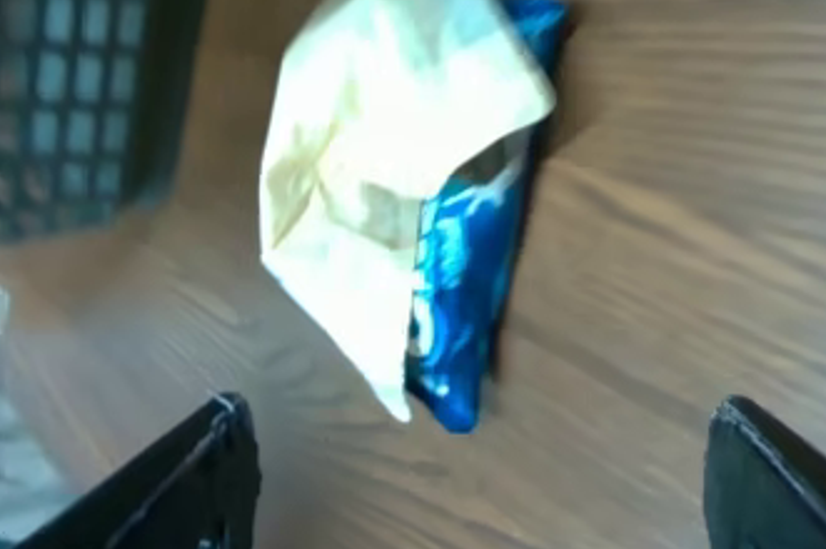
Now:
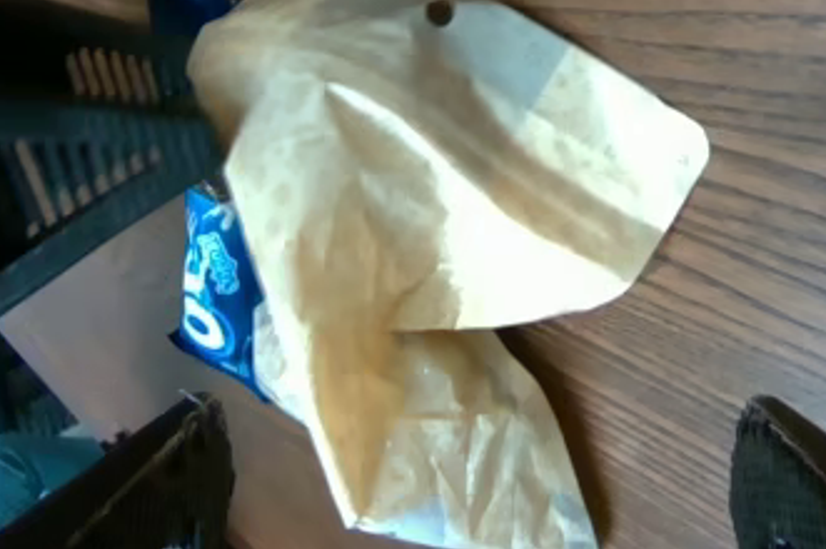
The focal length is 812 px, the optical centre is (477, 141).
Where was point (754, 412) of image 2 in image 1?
on the gripper
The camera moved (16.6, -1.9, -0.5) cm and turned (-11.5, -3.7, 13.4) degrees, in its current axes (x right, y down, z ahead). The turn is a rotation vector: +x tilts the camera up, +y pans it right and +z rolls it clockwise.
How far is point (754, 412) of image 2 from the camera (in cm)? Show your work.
In image 1: it moves with the camera, so can't triangulate
Depth by eye ≈ 8.9 cm
